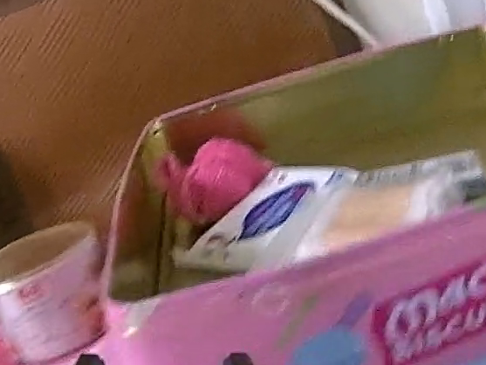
Query: Is the pink woolly ball too wide to fit between gripper fingers that open to 0.05 metres? Answer in JSON.
Result: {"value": true}
Query: In the photo, does the pink woolly ball lie right or left of the pink tin box at pixel (x=480, y=300)? Answer in JSON.
Result: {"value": "left"}
Query: The pink woolly ball is staying where it is; to get the pink tin box at pixel (x=480, y=300) there, must it go farther from the camera or closer to it? Answer in JSON.
Result: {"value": "farther"}
